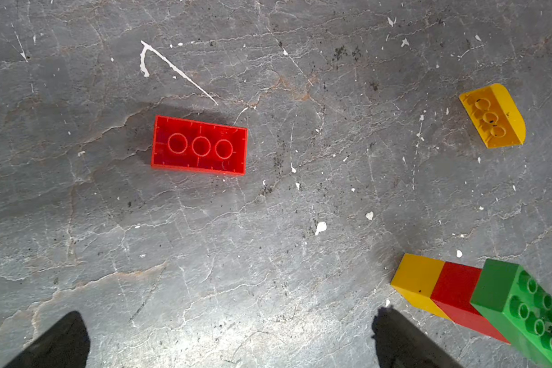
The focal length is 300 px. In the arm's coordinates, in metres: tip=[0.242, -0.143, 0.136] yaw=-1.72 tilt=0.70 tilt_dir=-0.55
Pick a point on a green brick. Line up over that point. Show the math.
Green brick: at (511, 300)
Where the gripper would land: (176, 268)
Offset right in the picture ≈ 0.186 m
Offset up in the picture ≈ -0.013 m
Picture right, in the arm's axes = (cos(yaw), sin(yaw)) = (cos(-1.72), sin(-1.72)) = (-0.149, -0.989)
Picture up, in the arm's axes = (-sin(yaw), cos(yaw)) = (0.989, -0.149)
Move = offset right × picture right + offset up × picture up = 0.186 × (-0.149, -0.989) + (-0.013) × (0.989, -0.149) = (-0.041, -0.182) m
New position = tip + move = (0.242, -0.143) + (-0.041, -0.182) = (0.201, -0.325) m
Distance to move = √((-0.041)² + (-0.182)²) = 0.187 m
Lined up already (within 0.02 m)? 0.187 ≥ 0.02, so no
